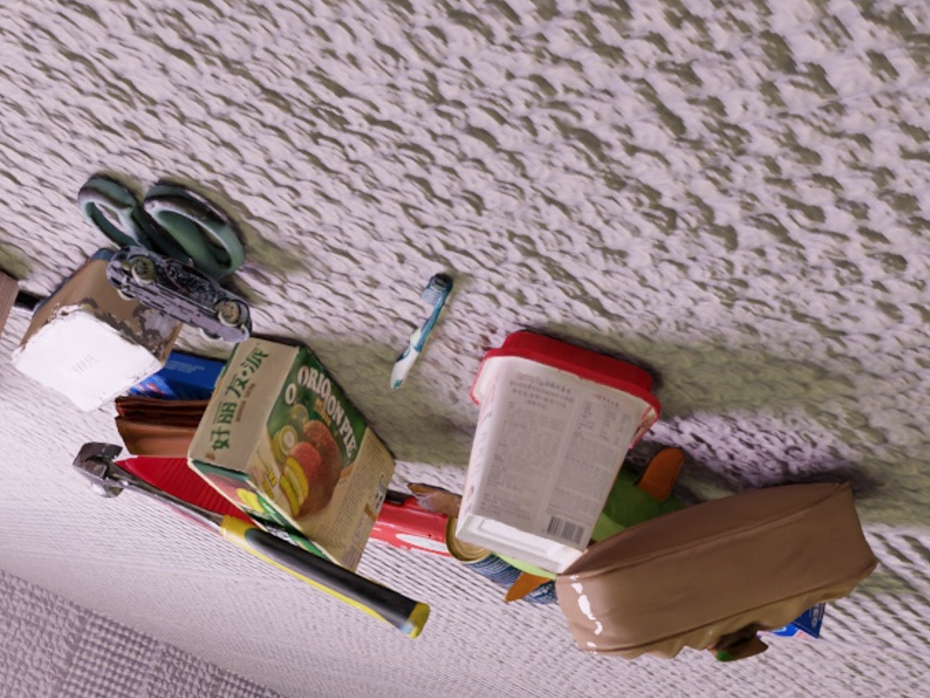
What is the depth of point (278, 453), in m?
1.008
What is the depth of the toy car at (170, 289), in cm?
83.9
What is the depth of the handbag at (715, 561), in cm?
86.0
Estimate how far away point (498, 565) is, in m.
1.093
